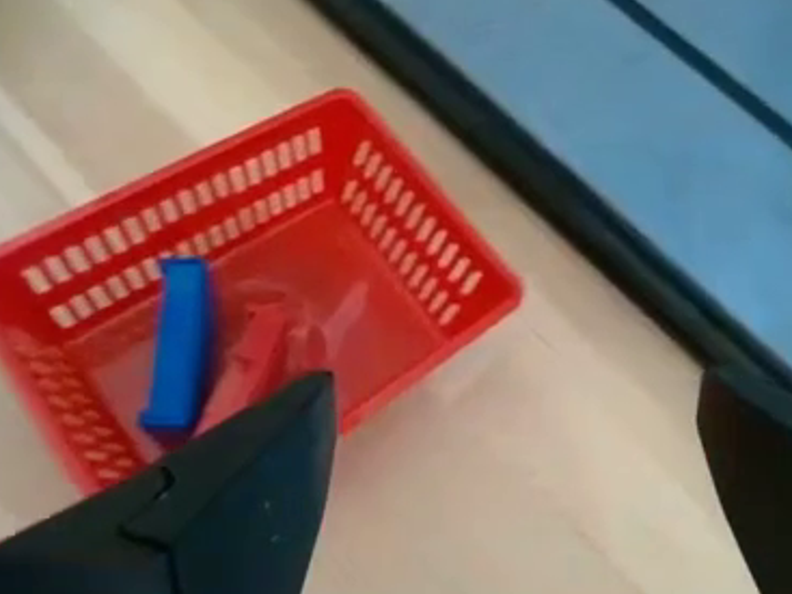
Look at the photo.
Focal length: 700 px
In the approach direction, what's the distance between the fingertips and the red basket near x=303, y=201? (in cm) Leave out the unit.

20.0

Measure the sideways offset of the red basket from the jaws. (in cm)

7.9 left

